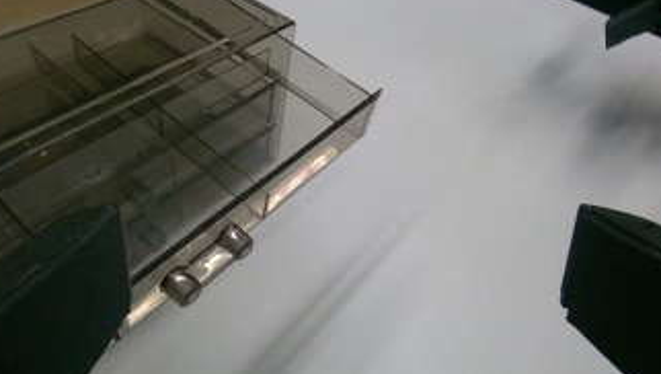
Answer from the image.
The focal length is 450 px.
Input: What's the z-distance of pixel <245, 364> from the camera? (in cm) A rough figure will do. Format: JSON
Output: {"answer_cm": 22}
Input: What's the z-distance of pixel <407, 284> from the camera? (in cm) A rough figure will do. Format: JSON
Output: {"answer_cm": 27}
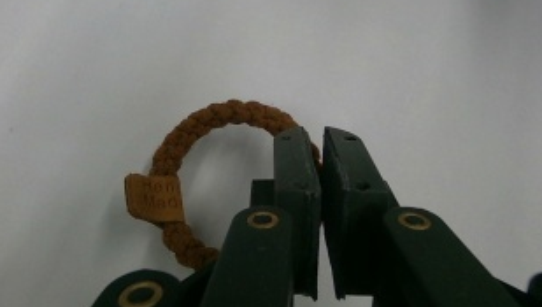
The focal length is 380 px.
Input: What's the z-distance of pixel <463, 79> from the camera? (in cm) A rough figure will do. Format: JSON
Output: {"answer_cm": 15}
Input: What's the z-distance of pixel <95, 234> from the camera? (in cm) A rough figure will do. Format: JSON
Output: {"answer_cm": 12}
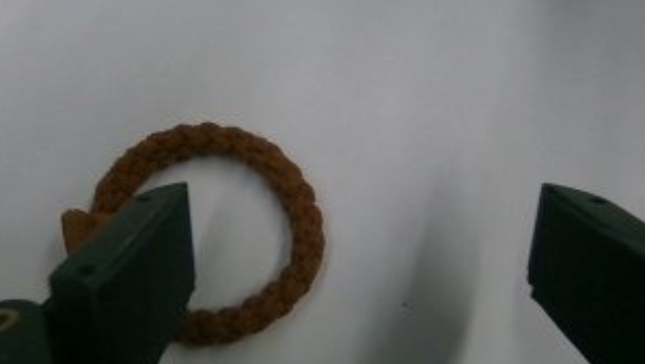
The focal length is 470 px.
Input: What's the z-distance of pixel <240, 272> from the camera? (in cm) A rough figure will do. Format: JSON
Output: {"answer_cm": 12}
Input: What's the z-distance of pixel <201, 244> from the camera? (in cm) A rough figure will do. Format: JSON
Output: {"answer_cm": 12}
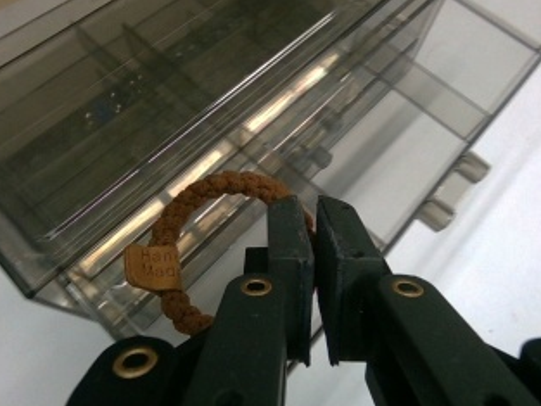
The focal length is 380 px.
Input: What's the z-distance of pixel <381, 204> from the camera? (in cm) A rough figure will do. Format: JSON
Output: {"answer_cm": 23}
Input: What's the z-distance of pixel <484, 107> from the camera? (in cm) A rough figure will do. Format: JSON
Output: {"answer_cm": 26}
